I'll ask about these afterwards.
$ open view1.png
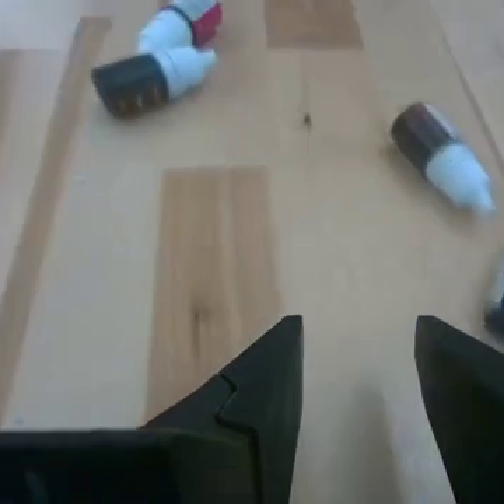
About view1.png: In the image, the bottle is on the right.
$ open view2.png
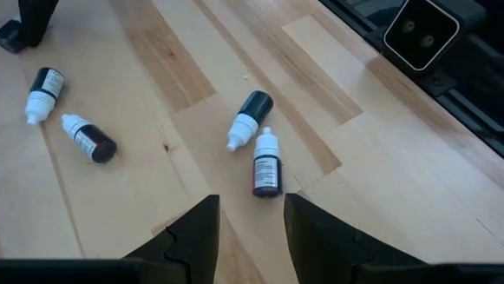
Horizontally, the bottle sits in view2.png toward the left.
